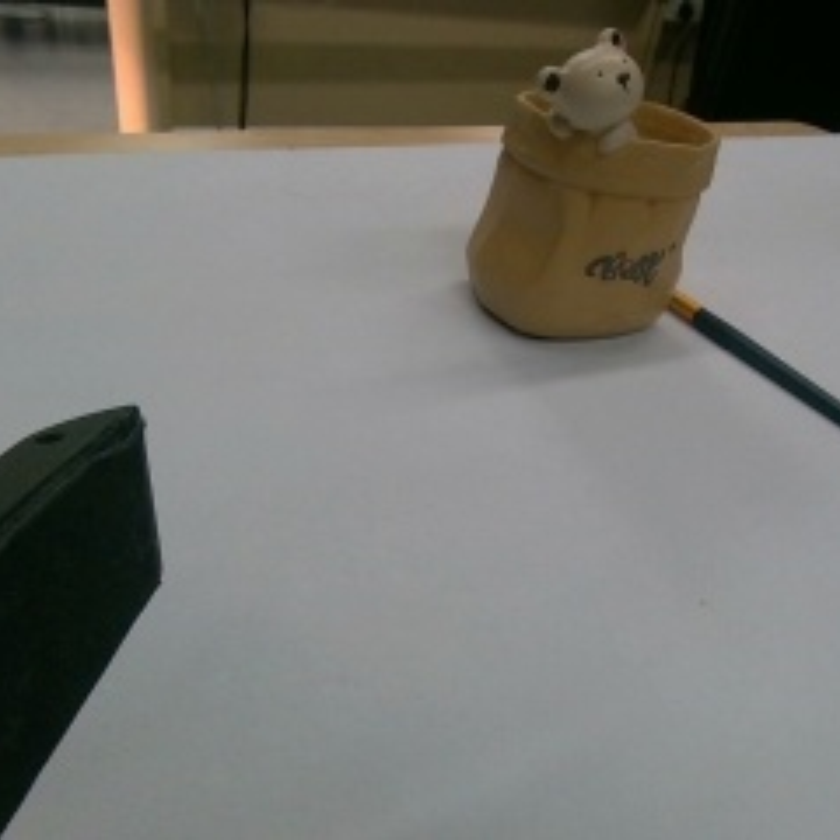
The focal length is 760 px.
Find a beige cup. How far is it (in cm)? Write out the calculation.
Position in the image: (589, 211)
Endpoints: (490, 187), (681, 246)
Apparent size = √((681 − 490)² + (246 − 187)²) = 200 px
True size ≈ 7.4 cm
Depth = focal length × true size / apparent size = 760 × 7.4 / 200 = 28.1 cm
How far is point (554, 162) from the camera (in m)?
0.26
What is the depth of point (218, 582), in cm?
17.4
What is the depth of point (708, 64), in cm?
154.3
